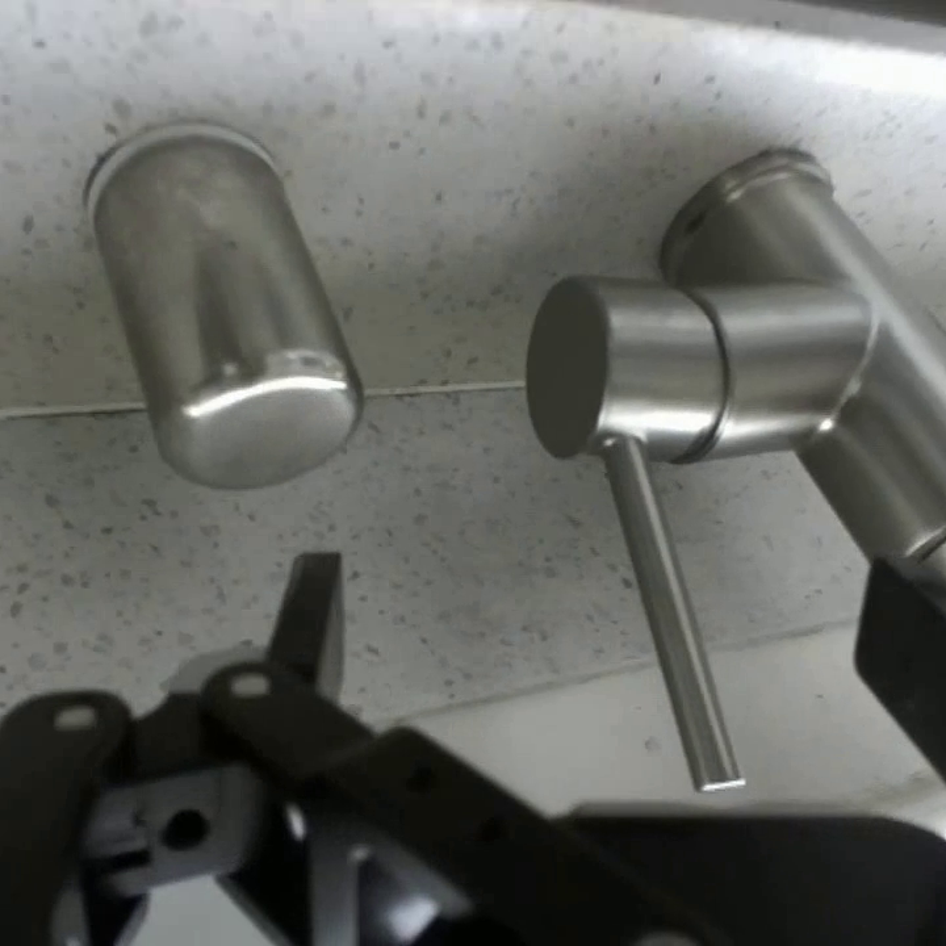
Estimate the camera's range to the steel cylinder. Answer in cm. Tell me briefly.
18.2 centimetres.

Would the steel cylinder make it through a 8.6 centimetres-wide passage?
Yes

Length of the steel cylinder? Answer in cm. Tell me briefly.
Estimated 7.8 centimetres.

Let me know the depth of the faucet. Answer in cm. Tell me briefly.
Roughly 23.2 centimetres.

Quick check: how far is the faucet located at (911,396) from the lever located at (672,615)? Answer in cm. Tell me briefly.
I'd say 8.7 centimetres.

Need depth of the lever from the camera. Answer in cm. Tell me briefly.
Somewhere near 20.2 centimetres.

